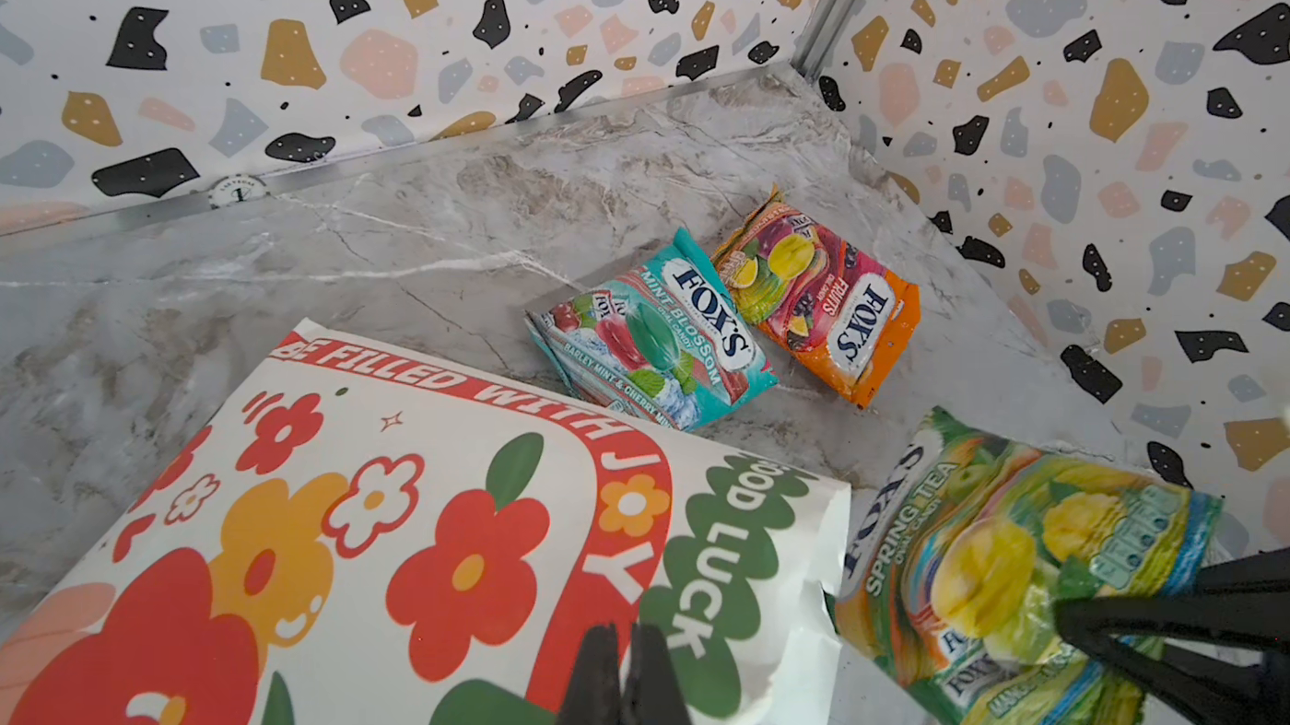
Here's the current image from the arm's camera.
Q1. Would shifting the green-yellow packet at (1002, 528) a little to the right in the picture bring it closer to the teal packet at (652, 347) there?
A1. No.

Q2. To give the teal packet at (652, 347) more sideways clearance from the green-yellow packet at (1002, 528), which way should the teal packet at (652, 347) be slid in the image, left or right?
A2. Left.

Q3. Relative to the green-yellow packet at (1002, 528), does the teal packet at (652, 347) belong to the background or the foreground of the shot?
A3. The background.

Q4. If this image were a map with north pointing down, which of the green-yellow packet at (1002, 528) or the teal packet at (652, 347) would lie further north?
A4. The green-yellow packet.

